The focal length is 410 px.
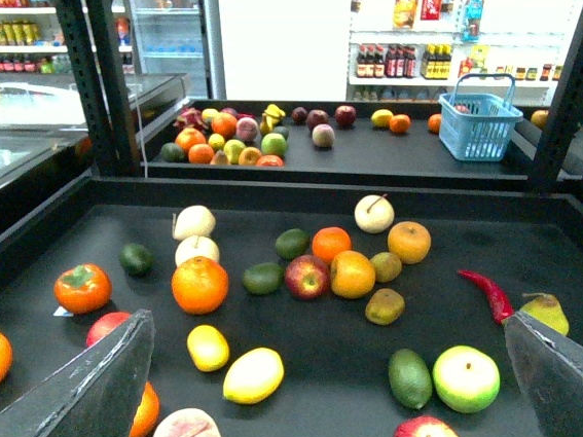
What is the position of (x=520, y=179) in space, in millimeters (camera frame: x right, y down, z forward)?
(629, -107, 1118)

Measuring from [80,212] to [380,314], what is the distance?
79.3cm

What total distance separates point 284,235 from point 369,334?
11.90 inches

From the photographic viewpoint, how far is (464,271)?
0.832m

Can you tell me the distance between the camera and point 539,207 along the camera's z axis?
1028 mm

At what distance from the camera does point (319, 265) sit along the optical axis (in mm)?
760

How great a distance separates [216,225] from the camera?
1029mm

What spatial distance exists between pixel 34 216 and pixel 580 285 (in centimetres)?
116.1

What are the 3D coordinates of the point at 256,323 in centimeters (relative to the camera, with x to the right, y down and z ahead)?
(-6.1, 18.3, 70.9)

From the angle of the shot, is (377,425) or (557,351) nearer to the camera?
(557,351)

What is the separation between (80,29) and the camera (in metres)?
0.922

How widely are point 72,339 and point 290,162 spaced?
3.227 feet

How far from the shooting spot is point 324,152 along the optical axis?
157.3cm

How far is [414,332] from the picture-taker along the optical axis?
68.8 centimetres

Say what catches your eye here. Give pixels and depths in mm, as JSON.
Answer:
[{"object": "shelf", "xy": [324, 425], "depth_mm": 538}]

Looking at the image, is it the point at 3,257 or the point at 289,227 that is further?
the point at 289,227

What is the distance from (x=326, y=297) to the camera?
76.5cm

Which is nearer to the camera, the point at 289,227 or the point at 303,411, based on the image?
the point at 303,411
